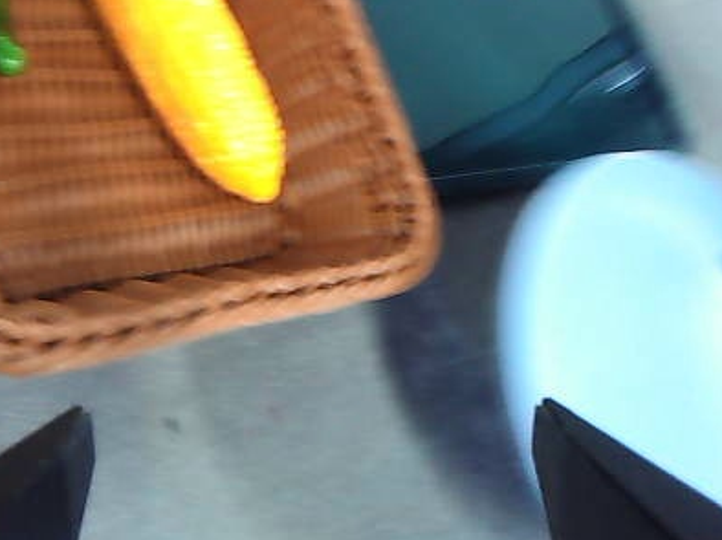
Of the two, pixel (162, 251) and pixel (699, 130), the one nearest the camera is pixel (162, 251).
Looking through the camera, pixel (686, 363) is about 16.7 inches away.
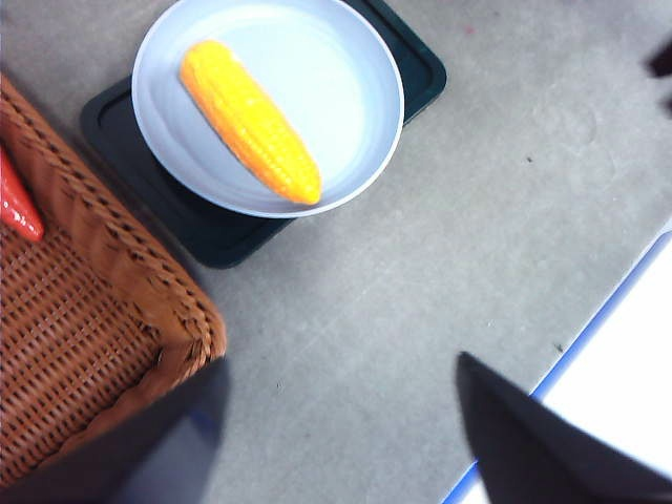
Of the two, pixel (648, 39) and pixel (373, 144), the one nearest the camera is pixel (373, 144).
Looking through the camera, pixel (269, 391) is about 13.3 inches away.
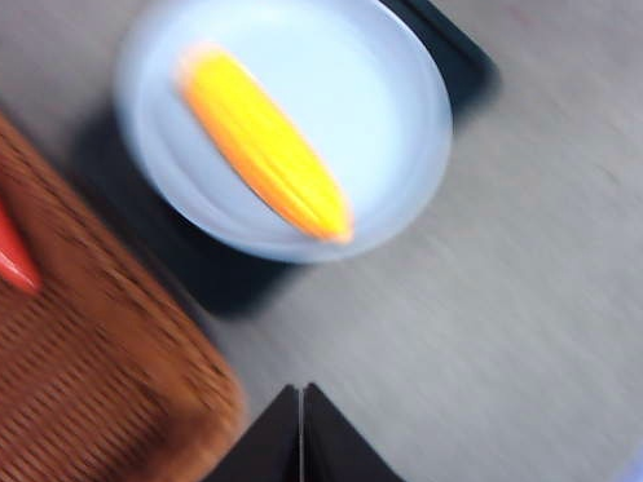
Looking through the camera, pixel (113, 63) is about 16.2 inches away.
